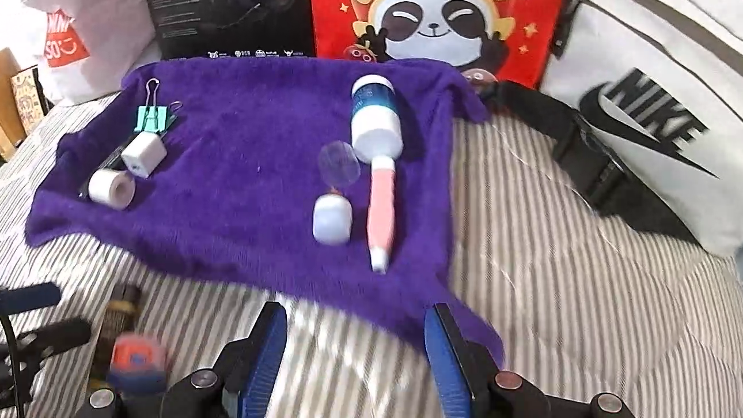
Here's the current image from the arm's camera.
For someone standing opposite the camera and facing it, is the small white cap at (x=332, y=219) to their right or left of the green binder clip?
left

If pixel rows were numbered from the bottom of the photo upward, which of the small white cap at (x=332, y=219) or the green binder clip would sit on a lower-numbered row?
the small white cap

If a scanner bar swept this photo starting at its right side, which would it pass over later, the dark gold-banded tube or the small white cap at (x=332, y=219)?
the dark gold-banded tube

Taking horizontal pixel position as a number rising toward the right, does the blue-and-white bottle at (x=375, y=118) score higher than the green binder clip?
yes

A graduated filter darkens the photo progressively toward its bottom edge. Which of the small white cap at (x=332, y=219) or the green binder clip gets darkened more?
the small white cap

